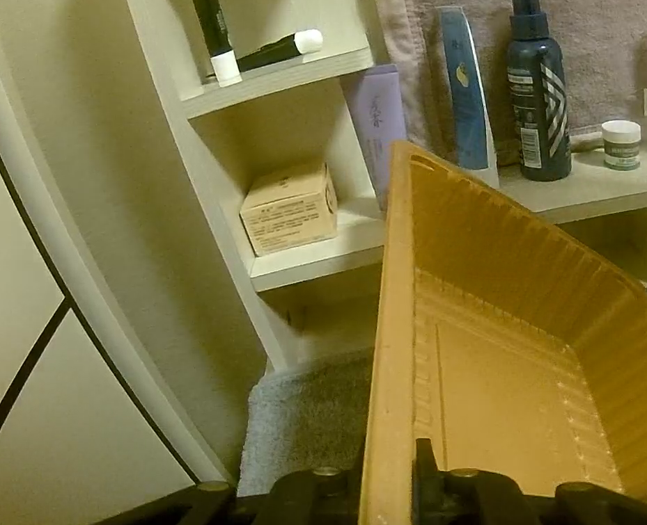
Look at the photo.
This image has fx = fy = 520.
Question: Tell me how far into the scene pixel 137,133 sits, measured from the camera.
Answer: 0.409 m

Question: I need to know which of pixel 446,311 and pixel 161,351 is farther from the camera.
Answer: pixel 161,351

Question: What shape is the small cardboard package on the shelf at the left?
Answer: It is a box shape, close to a cube.

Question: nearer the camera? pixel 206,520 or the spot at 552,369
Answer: pixel 206,520

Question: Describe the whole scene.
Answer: White shelves hold a few toiletry-like items, including a tube, a dark pump bottle, a small jar and some boxes, with towels nearby. In front, a black gripper is at the bottom edge next to a large yellow-orange plastic bin. A pale surface with dark lines is on the left beside a plain wall.

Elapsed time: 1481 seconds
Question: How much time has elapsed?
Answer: The elapsed time is 1481 seconds.

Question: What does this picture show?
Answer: It shows a yellow-orange plastic bin at a black gripper, in front of white shelves with toiletry-like items and towels.

